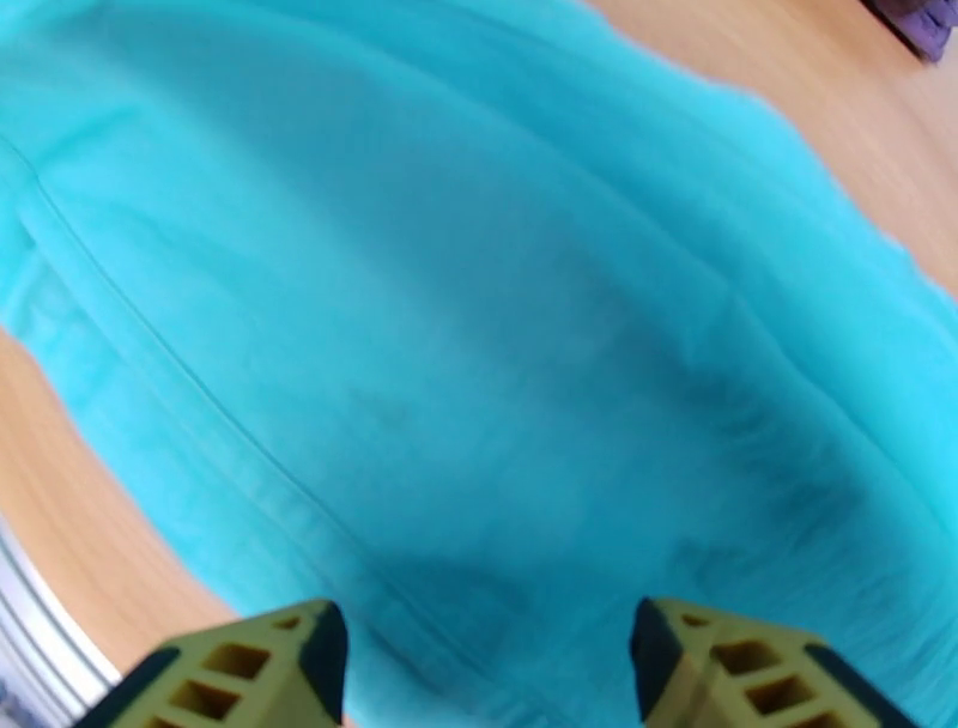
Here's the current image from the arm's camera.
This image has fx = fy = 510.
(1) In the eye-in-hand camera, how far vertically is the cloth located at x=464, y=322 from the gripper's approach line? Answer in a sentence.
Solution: Offset is 4.1cm up.
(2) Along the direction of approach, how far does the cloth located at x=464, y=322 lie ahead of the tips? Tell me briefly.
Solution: Approximately 5.4cm.
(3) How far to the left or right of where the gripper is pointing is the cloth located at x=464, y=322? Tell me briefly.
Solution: Roughly 0.9cm to the left for the cloth located at x=464, y=322.
